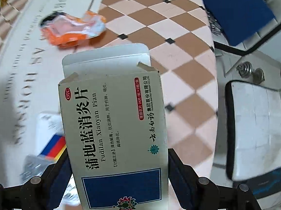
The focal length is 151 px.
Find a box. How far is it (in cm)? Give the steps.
Location: (116, 131)
Edges: (66, 139), (166, 128)
Span in the image = √((166 − 66)² + (139 − 128)²) = 101 px
Physical span ≈ 6.9 cm
Distance from the camera = focal length × physical span ÷ span in the image = 151 × 6.9 ÷ 101 = 10.3 cm
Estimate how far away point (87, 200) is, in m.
0.100
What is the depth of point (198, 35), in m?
0.237
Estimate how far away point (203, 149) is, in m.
0.201
